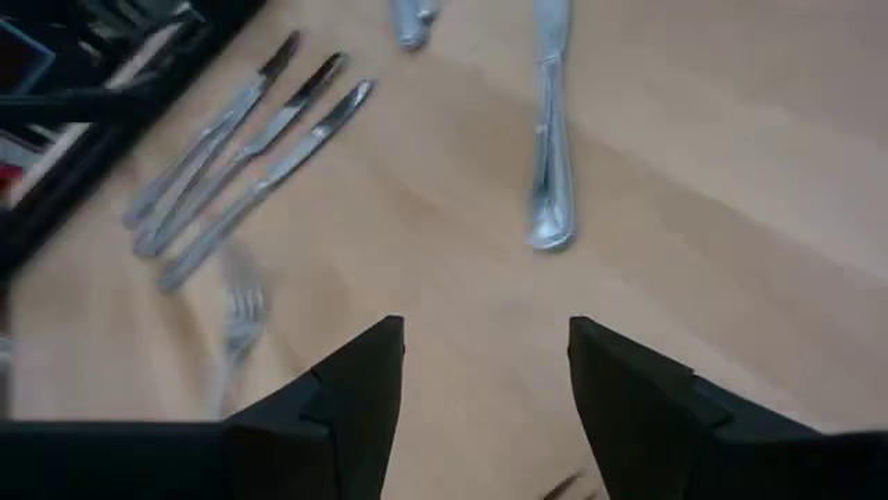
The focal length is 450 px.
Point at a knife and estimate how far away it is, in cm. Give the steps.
Position in the image: (176, 271)
Edges: (160, 288), (371, 81)
Size in pixels = √((371 - 160)² + (288 - 81)²) = 296 px
Actual size ≈ 21.1 cm
Distance = focal length × actual size / size in pixels = 450 × 21.1 / 296 = 32.1 cm
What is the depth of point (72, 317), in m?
0.362
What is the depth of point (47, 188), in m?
0.461
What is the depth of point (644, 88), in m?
0.209
